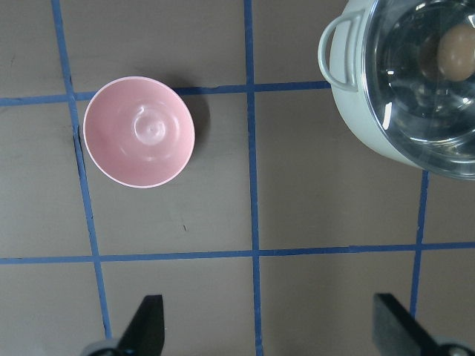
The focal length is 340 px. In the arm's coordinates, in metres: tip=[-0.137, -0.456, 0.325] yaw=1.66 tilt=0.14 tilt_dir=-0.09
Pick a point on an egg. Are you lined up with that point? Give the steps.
Egg: pixel (456, 52)
Where the gripper would land: (254, 165)
Error right in the image: about 0.214 m
Error up in the image: about 0.136 m
Image right, in the arm's axes = (cos(yaw), sin(yaw)) = (cos(1.66), sin(1.66)) = (-0.089, 0.996)
Image up, in the arm's axes = (-sin(yaw), cos(yaw)) = (-0.996, -0.089)
Move = error right * image right + error up * image up = 0.214 * (-0.089, 0.996) + 0.136 * (-0.996, -0.089) = (-0.155, 0.201) m
Goal = tip + move = (-0.137, -0.456) + (-0.155, 0.201) = (-0.292, -0.255) m
Distance to move = sqrt((-0.155)^2 + 0.201^2) = 0.254 m
Lined up (within 0.02 m)? 0.254 >= 0.02, so no
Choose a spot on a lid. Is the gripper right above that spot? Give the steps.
Lid: pixel (419, 46)
Where the gripper would land: (254, 165)
Error right in the image: about 0.185 m
Error up in the image: about 0.146 m
Image right, in the arm's axes = (cos(yaw), sin(yaw)) = (cos(1.66), sin(1.66)) = (-0.089, 0.996)
Image up, in the arm's axes = (-sin(yaw), cos(yaw)) = (-0.996, -0.089)
Move = error right * image right + error up * image up = 0.185 * (-0.089, 0.996) + 0.146 * (-0.996, -0.089) = (-0.162, 0.171) m
Goal = tip + move = (-0.137, -0.456) + (-0.162, 0.171) = (-0.299, -0.285) m
Distance to move = sqrt((-0.162)^2 + 0.171^2) = 0.236 m
Lined up (within 0.02 m)? 0.236 >= 0.02, so no
